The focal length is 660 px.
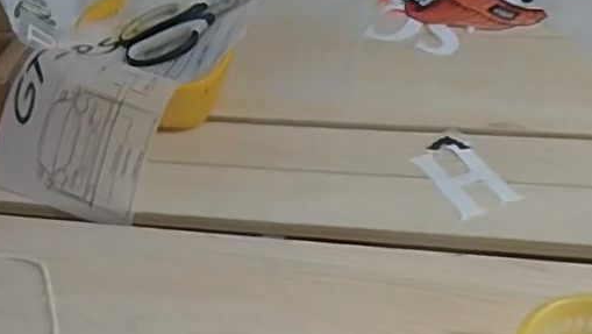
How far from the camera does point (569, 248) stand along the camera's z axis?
0.518 meters

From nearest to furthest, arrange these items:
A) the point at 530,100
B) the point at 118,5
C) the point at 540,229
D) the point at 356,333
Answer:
the point at 356,333 < the point at 540,229 < the point at 530,100 < the point at 118,5

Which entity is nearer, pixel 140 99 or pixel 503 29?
pixel 140 99

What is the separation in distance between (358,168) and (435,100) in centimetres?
12.4

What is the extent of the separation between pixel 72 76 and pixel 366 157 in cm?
26.7

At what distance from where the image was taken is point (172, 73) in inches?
24.64

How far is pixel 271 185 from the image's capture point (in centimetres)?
56.0

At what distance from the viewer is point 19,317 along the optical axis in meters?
0.474

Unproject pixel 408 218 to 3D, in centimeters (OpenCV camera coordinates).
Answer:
(9.2, 4.2, 55.0)

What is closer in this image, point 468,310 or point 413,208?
point 468,310

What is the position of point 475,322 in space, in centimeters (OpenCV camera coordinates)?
(12.1, 10.6, 45.7)

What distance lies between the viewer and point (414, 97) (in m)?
0.661

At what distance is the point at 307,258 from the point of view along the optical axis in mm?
505

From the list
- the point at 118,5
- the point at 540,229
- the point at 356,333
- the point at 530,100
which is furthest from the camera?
the point at 118,5

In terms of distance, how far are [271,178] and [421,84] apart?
20.5 cm

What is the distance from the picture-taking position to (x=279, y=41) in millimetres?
743

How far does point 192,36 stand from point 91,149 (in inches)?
6.19

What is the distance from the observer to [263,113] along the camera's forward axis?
631mm

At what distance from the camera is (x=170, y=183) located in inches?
21.37

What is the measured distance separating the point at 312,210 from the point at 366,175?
6.1 centimetres

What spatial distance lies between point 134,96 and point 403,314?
28.0 cm

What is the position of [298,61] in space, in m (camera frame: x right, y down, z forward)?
(0.002, -0.114, 0.715)

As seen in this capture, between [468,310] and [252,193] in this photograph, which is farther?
[252,193]
